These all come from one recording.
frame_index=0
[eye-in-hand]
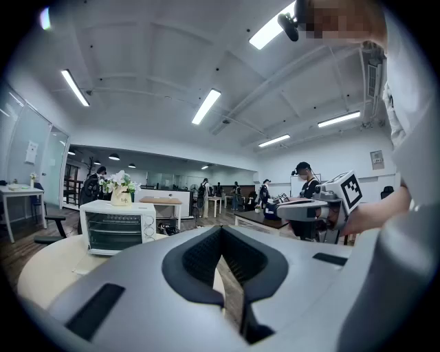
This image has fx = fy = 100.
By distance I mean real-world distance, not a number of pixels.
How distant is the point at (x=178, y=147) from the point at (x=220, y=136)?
1.88m
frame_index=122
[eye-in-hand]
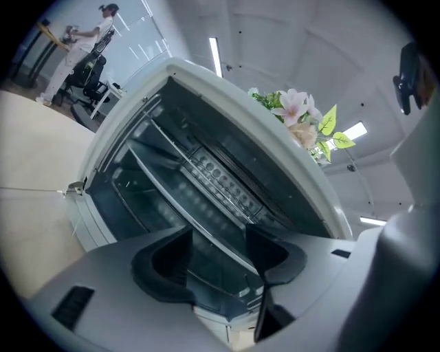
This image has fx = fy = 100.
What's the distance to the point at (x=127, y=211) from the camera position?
0.15m
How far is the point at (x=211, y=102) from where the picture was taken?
0.09m
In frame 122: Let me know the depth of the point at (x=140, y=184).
0.22m
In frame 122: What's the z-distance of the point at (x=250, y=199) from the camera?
0.33m
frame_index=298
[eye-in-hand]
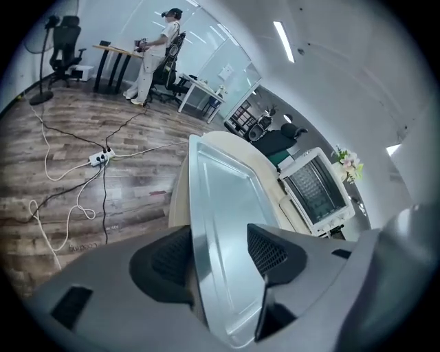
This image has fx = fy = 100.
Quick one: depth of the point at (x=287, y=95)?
2.67m
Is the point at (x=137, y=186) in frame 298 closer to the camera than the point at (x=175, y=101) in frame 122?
no
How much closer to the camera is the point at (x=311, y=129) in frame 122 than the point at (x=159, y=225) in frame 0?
2.11m
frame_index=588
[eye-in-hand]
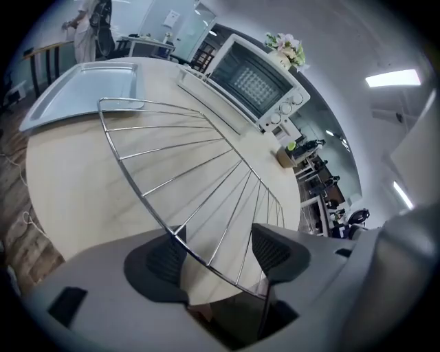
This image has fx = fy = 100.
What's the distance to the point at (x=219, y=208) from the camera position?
0.15m
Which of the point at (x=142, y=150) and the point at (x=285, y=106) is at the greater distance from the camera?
the point at (x=285, y=106)
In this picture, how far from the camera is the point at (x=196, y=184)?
0.14m
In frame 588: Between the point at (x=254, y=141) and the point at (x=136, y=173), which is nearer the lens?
the point at (x=136, y=173)
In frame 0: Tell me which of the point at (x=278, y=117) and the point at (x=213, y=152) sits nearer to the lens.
the point at (x=278, y=117)
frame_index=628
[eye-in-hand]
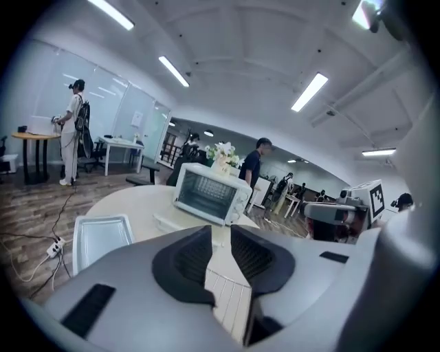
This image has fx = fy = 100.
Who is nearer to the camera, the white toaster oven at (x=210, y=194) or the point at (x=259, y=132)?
the white toaster oven at (x=210, y=194)
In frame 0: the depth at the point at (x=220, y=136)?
4.36m
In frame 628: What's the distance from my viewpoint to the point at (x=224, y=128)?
3.50m
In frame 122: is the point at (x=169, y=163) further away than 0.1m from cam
yes
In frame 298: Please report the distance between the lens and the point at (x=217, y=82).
2.64m
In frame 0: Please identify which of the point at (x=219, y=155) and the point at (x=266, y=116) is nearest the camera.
the point at (x=266, y=116)
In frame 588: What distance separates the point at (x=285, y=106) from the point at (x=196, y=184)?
0.47m
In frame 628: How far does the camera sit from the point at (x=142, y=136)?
3.15m
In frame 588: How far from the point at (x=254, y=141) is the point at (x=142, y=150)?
0.34m
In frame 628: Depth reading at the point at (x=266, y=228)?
2.23m
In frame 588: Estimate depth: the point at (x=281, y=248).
0.05m
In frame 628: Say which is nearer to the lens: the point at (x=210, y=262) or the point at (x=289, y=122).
the point at (x=210, y=262)
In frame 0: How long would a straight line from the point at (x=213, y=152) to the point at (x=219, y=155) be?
0.31m
